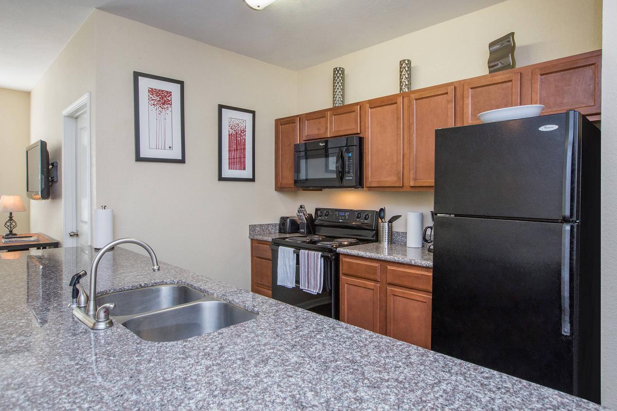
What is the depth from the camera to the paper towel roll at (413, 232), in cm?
275.8
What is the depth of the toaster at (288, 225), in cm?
376.6
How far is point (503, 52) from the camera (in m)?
2.309
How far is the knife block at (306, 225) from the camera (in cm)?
363.7
